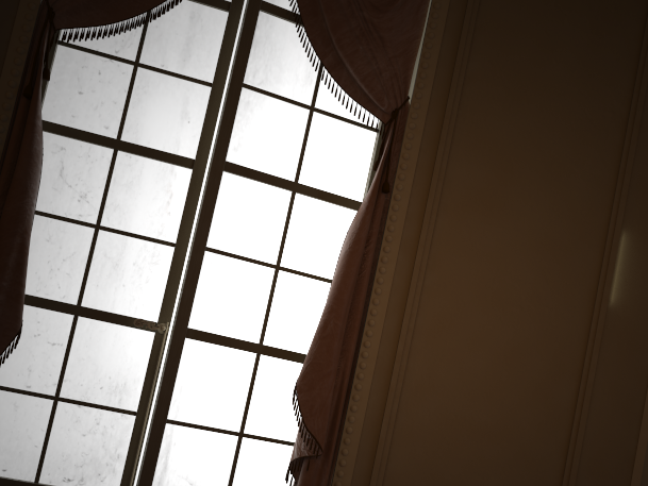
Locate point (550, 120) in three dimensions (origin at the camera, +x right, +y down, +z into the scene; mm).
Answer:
(828, -446, 3440)

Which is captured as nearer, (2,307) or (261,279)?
(2,307)

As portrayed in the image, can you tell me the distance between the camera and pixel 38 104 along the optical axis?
320cm

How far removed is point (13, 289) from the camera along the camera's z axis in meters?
3.06

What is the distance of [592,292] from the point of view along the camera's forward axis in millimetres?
3281

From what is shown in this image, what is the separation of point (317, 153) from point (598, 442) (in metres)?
1.49

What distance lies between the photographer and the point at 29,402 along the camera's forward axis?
3374 mm

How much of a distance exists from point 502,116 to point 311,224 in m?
0.82

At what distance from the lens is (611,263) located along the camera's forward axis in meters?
3.26

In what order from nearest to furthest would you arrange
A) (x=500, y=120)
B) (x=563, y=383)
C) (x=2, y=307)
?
(x=2, y=307)
(x=563, y=383)
(x=500, y=120)

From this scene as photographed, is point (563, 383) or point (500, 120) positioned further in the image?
point (500, 120)

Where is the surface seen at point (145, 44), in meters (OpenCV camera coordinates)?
(-0.65, -0.73, 3.62)

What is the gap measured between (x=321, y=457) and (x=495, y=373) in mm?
678

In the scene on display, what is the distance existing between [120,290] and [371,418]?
1.02m

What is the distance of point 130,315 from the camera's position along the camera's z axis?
3.48m

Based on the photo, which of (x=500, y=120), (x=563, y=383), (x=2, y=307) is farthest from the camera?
(x=500, y=120)

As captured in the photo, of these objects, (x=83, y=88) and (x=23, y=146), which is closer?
(x=23, y=146)

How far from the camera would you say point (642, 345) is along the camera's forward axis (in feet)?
10.5

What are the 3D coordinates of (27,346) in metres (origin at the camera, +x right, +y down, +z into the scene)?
(-1.04, 0.37, 3.40)

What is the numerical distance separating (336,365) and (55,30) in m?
1.47

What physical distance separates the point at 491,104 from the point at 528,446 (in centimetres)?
125

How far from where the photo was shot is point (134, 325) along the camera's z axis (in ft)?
11.4

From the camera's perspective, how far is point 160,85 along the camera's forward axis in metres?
3.61
